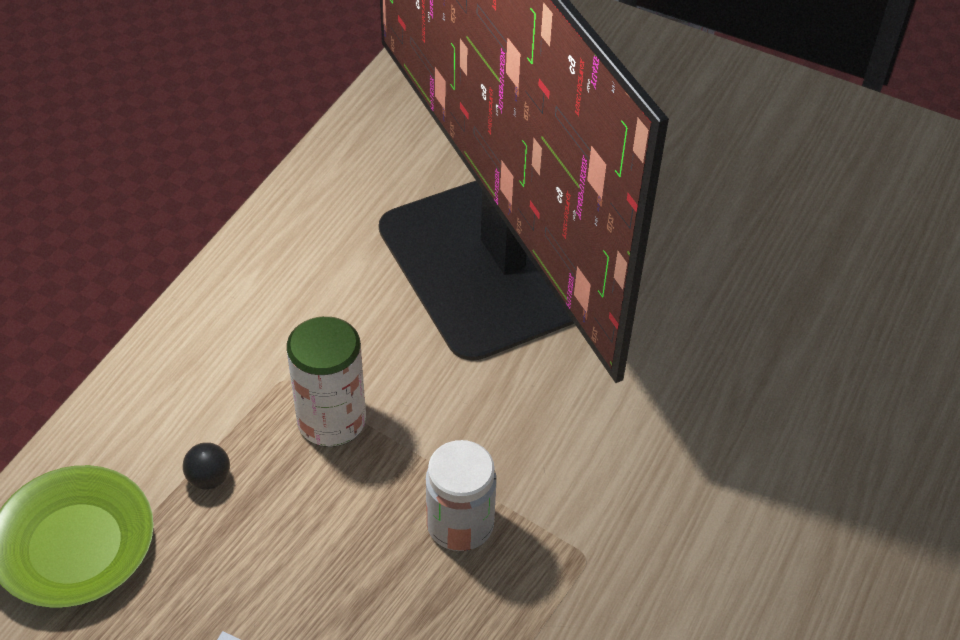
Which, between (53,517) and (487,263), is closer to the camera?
(53,517)

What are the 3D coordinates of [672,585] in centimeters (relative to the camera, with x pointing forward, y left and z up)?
(121.6, -17.0, -23.5)

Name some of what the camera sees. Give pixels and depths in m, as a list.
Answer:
- ball [206,465]: 1.237 m
- jar [460,495]: 1.158 m

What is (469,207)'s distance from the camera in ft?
4.87

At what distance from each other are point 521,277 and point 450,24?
0.913ft

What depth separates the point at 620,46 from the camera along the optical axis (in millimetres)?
1674

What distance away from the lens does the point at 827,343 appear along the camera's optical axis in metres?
1.39

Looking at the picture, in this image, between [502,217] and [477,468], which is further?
[502,217]

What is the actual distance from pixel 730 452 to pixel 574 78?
1.380ft

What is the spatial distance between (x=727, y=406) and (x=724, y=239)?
22.1 centimetres

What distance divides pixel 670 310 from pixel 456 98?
1.013ft

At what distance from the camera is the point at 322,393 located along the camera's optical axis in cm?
122.8

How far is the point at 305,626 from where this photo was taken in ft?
3.88

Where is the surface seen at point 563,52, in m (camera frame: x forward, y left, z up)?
(1.083, -0.066, 0.211)

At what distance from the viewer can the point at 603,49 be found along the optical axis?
1.02m

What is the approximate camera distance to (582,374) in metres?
1.36

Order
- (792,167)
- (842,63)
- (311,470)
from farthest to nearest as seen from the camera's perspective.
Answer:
(842,63)
(792,167)
(311,470)

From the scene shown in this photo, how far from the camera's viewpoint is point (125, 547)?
47.98 inches
